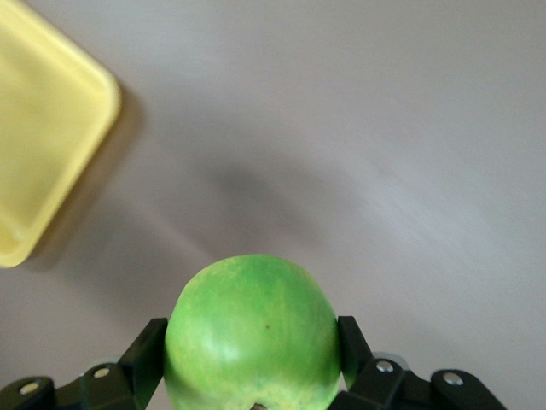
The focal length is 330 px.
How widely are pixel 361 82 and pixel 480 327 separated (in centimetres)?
26.8

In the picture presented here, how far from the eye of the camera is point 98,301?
0.400m

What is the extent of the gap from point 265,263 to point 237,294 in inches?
0.83

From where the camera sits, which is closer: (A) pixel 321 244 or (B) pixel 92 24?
(A) pixel 321 244

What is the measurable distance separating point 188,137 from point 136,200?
9.6 cm

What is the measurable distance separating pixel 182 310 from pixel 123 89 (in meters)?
0.318

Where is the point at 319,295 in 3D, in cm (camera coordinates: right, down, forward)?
(1.9, 3.9, 14.3)

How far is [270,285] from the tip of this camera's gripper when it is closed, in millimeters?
41

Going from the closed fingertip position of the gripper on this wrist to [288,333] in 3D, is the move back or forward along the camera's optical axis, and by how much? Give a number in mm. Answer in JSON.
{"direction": "back", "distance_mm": 41}

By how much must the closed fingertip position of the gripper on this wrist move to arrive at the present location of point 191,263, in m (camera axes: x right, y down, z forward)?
(-0.084, 0.005, 0.209)

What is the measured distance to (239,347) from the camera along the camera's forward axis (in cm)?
11.9

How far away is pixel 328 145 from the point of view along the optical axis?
0.333m

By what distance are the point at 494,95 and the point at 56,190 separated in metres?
0.455

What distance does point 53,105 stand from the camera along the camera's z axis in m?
0.385

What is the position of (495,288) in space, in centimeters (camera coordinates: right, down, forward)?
(21.3, 7.9, 31.6)

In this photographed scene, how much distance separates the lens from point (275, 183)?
347 millimetres

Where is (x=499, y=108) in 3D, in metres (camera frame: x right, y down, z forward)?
(0.208, -0.090, 0.302)

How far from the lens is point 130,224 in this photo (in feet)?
1.256

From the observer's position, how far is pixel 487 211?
312mm

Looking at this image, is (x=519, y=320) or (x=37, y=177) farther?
(x=37, y=177)

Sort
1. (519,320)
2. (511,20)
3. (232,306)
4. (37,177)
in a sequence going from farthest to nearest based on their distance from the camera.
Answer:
(37,177) → (519,320) → (511,20) → (232,306)

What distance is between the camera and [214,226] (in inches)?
14.32

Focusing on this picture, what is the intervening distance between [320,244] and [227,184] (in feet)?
0.386

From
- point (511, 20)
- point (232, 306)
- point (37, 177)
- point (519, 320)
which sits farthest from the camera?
point (37, 177)

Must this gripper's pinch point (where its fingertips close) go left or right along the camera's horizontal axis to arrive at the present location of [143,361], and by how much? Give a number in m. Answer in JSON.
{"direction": "left", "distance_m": 0.038}

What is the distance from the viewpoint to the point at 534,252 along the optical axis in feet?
1.008

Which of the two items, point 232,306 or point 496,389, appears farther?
point 496,389
